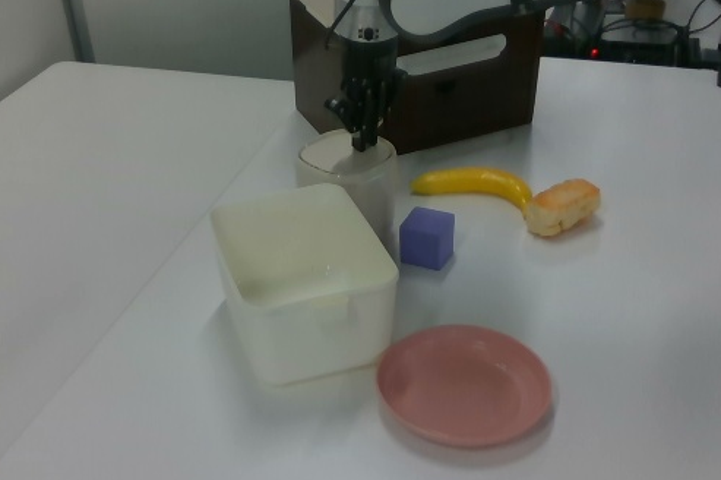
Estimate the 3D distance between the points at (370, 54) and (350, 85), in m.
0.055
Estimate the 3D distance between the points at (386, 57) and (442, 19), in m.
0.180
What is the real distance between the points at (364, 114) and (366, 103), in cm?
1.8
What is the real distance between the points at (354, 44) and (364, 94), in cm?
7.6
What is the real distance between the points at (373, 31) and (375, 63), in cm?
4.9
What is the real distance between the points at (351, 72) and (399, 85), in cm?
10.1
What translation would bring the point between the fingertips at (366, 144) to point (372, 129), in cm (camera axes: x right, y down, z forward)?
0.7, -1.9, -1.1
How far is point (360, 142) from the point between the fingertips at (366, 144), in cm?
2.4
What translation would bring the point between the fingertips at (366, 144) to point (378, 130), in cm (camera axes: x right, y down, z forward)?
1.5, -1.6, -1.7
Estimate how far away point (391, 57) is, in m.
1.127
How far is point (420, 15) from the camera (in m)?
0.944
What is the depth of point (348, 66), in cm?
113.6
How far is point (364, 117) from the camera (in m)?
1.200
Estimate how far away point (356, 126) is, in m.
1.197
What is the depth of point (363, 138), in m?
1.225
